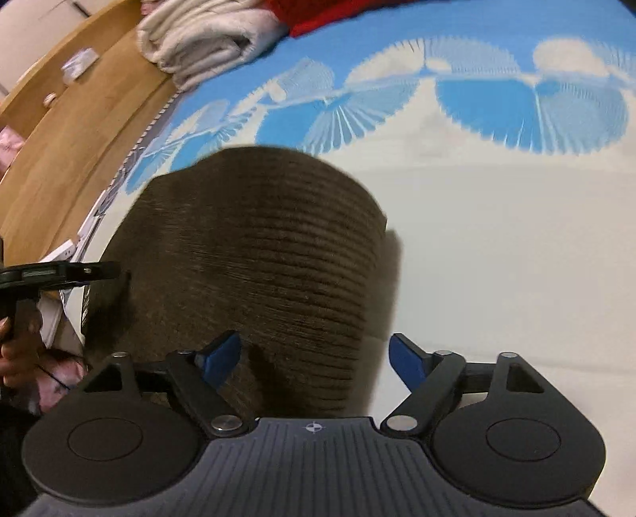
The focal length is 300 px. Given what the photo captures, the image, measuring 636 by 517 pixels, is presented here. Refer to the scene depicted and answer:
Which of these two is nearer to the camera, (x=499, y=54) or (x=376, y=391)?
(x=376, y=391)

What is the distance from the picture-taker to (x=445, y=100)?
1.006ft

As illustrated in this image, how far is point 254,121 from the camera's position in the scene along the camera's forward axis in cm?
50.5

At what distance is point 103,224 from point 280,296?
85.8cm

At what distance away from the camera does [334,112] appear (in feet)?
1.299

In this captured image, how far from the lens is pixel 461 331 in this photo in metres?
0.191

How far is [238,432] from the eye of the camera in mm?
55

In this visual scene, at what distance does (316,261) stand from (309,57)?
2.041 feet

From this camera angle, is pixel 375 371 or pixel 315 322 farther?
pixel 375 371

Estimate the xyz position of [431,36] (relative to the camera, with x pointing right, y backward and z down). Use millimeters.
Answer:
(213, -394, -425)

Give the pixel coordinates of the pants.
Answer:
(258, 262)

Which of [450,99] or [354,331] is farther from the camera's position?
[450,99]

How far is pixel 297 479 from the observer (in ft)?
0.139

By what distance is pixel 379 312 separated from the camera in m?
0.229

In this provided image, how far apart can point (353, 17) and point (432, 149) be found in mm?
644

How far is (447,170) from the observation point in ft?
0.856

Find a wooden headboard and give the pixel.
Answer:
(71, 146)

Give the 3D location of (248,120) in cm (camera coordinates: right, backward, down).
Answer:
(-13.0, -51.8, -28.6)

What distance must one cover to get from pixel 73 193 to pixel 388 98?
1053mm
